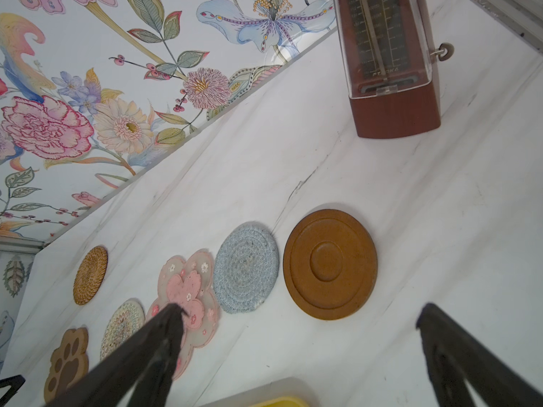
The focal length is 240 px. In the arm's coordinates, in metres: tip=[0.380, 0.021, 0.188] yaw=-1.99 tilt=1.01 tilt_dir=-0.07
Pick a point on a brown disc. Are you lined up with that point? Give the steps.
Brown disc: at (329, 255)
Where the gripper would land if it went straight down: (380, 310)
Gap right in the picture ≈ -0.046 m
Gap up in the picture ≈ 0.052 m
Picture right, in the arm's axes = (cos(yaw), sin(yaw)) = (cos(-1.99), sin(-1.99)) = (-0.407, -0.913)
Picture up, in the arm's axes = (-sin(yaw), cos(yaw)) = (0.913, -0.407)
Move = gap right × picture right + gap up × picture up = -0.046 × (-0.407, -0.913) + 0.052 × (0.913, -0.407) = (0.066, 0.021) m
Goal = tip + move = (0.380, 0.021) + (0.066, 0.021) = (0.446, 0.042) m
Length of the move = √(0.066² + 0.021²) = 0.069 m
Lined up (within 0.02 m)? 0.069 ≥ 0.02, so no
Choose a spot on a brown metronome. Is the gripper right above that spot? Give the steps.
Brown metronome: at (382, 14)
Where the gripper would land if it went straight down: (380, 310)
Gap right in the picture ≈ 0.057 m
Gap up in the picture ≈ 0.197 m
Picture right, in the arm's axes = (cos(yaw), sin(yaw)) = (cos(-1.99), sin(-1.99)) = (-0.407, -0.913)
Picture up, in the arm's axes = (-sin(yaw), cos(yaw)) = (0.913, -0.407)
Move = gap right × picture right + gap up × picture up = 0.057 × (-0.407, -0.913) + 0.197 × (0.913, -0.407) = (0.157, -0.132) m
Goal = tip + move = (0.380, 0.021) + (0.157, -0.132) = (0.537, -0.111) m
Length of the move = √(0.157² + (-0.132)²) = 0.205 m
Lined up (within 0.02 m)? 0.205 ≥ 0.02, so no
